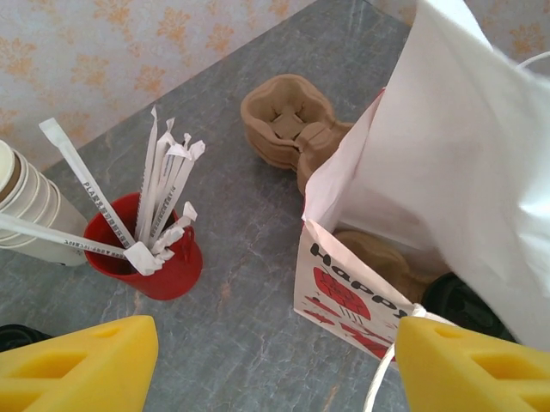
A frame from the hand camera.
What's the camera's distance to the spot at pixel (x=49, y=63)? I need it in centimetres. 44.3 cm.
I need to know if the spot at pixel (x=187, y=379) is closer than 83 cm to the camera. Yes.
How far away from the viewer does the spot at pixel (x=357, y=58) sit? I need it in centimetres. 59.7 cm.
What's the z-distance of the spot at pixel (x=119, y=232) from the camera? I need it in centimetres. 36.4 cm.
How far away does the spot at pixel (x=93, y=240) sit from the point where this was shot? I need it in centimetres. 34.4 cm.
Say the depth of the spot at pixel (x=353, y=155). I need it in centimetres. 21.8 cm.
